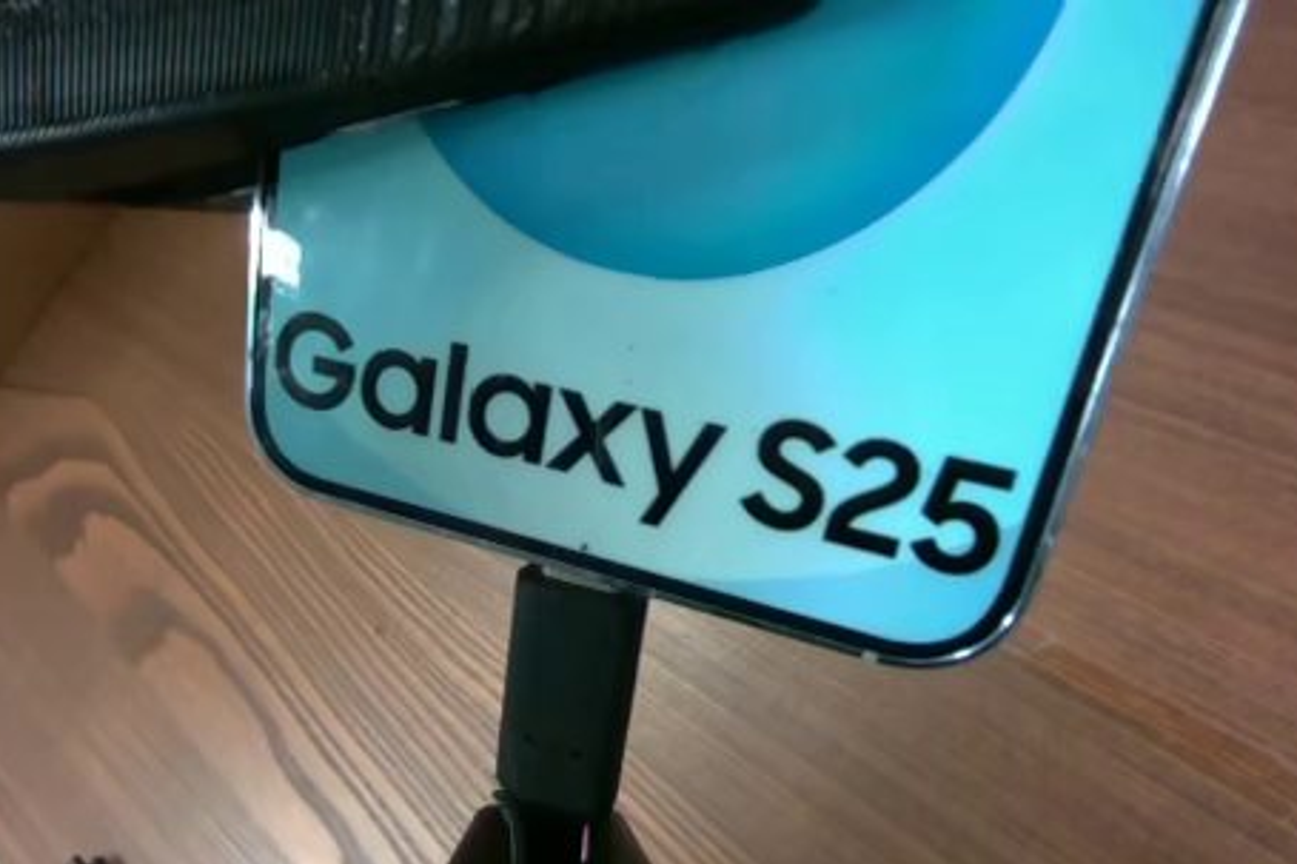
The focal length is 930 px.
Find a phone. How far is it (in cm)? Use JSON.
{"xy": [694, 312], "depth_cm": 7.3}
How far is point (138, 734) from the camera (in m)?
0.529
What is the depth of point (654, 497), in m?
0.077
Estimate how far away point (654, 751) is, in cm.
39.5
